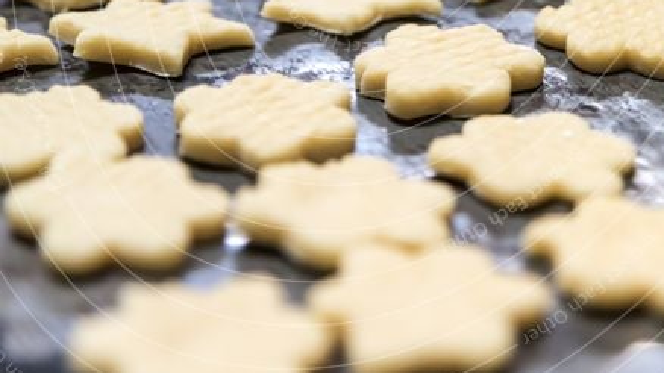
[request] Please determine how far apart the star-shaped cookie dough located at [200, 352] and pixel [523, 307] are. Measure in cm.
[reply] 7 centimeters
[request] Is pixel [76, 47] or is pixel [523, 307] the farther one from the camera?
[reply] Pixel [76, 47]
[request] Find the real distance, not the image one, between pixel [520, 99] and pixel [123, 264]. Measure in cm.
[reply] 11 centimeters
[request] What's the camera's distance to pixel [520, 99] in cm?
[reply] 53 centimeters
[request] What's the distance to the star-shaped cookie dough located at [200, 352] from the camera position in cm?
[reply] 44 centimeters
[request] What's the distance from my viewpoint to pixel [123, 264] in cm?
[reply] 47 centimeters
